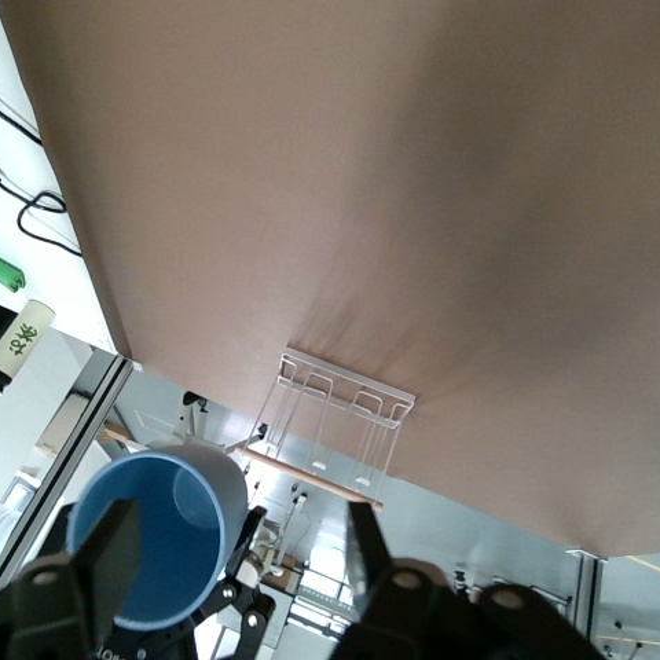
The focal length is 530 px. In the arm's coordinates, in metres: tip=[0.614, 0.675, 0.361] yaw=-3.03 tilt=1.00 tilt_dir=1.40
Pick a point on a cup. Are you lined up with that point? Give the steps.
Cup: at (160, 536)
Going straight down, the gripper lands: above the image
Offset right in the image ≈ -0.058 m
Offset up in the image ≈ -0.142 m
Image right, in the arm's axes = (cos(yaw), sin(yaw)) = (cos(-3.03), sin(-3.03)) = (-0.994, -0.111)
Image up, in the arm's axes = (-sin(yaw), cos(yaw)) = (0.111, -0.994)
Move = offset right × image right + offset up × image up = -0.058 × (-0.994, -0.111) + (-0.142) × (0.111, -0.994) = (0.042, 0.148) m
New position = tip + move = (0.614, 0.675) + (0.042, 0.148) = (0.656, 0.823) m
Length of the move = √(0.042² + 0.148²) = 0.154 m
Lined up (within 0.02 m)? 0.154 ≥ 0.02, so no
